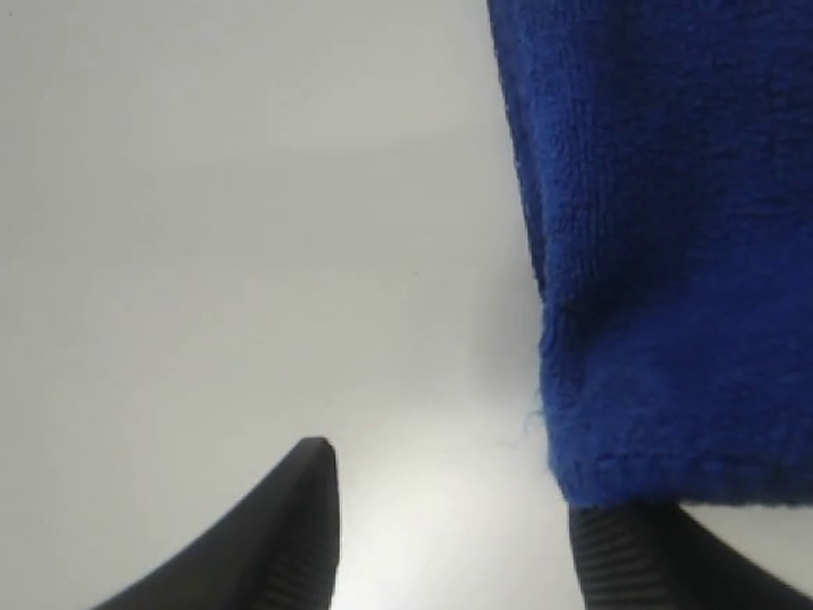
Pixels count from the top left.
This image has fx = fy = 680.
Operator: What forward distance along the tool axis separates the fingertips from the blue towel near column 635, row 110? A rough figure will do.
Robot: 3 cm.
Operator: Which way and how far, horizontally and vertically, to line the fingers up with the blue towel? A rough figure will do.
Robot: Right: 3 cm, then up: 6 cm.
